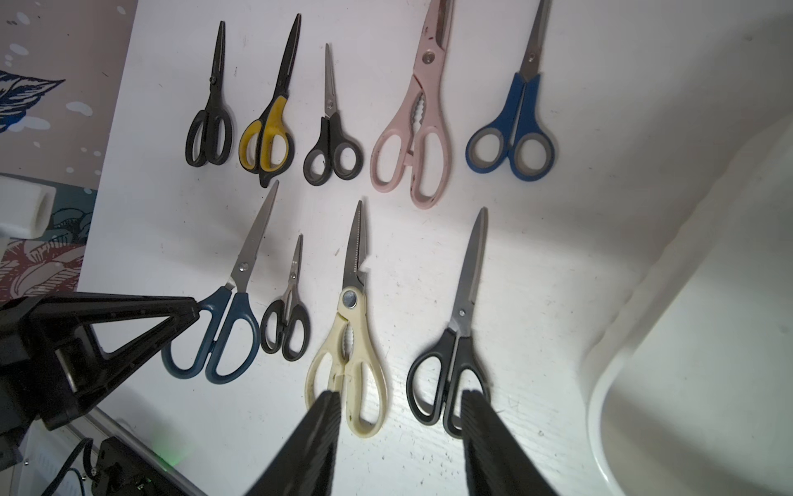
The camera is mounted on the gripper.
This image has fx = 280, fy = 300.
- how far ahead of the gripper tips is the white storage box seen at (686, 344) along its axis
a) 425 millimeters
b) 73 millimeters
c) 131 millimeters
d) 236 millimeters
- b
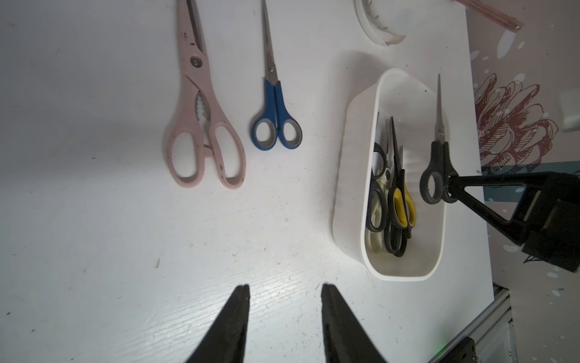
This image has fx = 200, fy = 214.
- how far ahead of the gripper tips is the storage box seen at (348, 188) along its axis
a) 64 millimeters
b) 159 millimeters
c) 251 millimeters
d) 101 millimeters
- b
